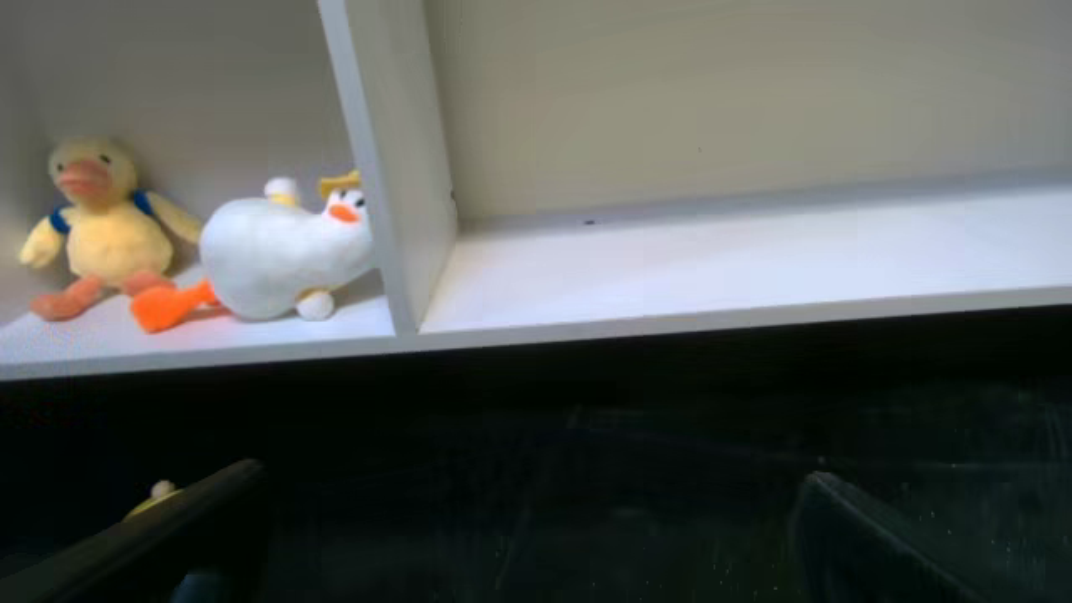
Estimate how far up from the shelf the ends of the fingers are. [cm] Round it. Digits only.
8

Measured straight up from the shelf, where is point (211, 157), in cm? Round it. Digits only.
8

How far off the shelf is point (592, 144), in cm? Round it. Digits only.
5

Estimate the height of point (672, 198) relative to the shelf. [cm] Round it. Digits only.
0

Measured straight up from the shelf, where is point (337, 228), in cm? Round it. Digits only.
5

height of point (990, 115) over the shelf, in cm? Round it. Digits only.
5

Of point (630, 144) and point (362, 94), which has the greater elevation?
point (362, 94)

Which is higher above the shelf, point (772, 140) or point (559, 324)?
point (772, 140)

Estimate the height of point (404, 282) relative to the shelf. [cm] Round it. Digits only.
3

